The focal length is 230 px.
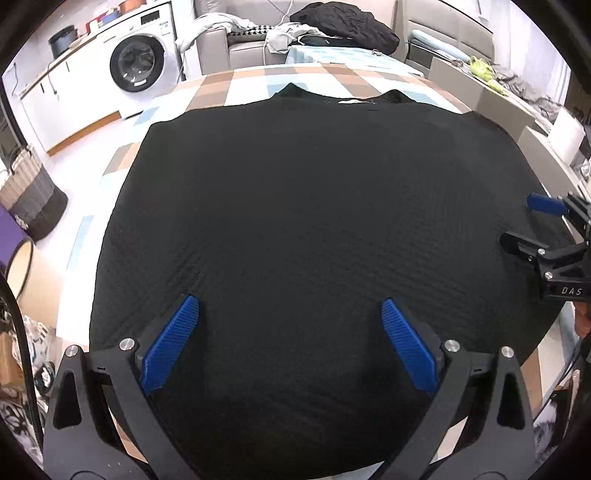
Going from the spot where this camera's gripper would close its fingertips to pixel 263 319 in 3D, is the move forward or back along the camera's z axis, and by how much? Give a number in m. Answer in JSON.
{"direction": "back", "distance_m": 0.025}

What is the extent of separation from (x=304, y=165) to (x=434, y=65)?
117.2 cm

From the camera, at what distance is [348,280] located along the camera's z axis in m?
0.117

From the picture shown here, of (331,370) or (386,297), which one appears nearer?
(331,370)

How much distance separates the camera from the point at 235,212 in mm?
142

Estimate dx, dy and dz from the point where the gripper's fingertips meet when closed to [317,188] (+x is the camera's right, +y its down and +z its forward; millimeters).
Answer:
(21, -63, 25)

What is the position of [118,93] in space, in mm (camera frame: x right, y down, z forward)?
(-1545, -1237, 1323)

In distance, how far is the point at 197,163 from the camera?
0.172 meters

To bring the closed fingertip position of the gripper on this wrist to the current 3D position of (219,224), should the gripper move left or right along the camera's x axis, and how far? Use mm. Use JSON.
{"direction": "left", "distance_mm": 43}

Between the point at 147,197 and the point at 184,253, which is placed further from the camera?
the point at 147,197

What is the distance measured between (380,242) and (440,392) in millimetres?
99

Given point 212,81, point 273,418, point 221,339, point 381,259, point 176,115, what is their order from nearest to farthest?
point 273,418 → point 221,339 → point 381,259 → point 176,115 → point 212,81

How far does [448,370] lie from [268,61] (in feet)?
5.976

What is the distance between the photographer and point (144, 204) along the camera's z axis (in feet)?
0.483

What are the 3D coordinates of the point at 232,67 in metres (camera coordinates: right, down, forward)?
(-0.416, -1.212, 1.327)

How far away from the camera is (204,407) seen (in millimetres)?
78

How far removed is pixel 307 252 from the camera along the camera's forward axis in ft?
0.415

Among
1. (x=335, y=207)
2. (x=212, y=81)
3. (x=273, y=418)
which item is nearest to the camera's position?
(x=273, y=418)

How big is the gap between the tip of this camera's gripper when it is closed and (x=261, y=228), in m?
0.039

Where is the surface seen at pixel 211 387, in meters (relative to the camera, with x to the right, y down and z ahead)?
(-0.037, 0.077, 0.085)

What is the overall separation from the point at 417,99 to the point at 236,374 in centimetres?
48.7

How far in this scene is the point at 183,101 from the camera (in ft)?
1.026

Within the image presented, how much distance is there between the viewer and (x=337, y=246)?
0.424 ft

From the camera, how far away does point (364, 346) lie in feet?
0.317

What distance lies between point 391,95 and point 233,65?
154.5 centimetres

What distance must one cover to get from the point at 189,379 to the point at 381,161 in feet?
0.677

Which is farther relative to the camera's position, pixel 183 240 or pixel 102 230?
pixel 102 230
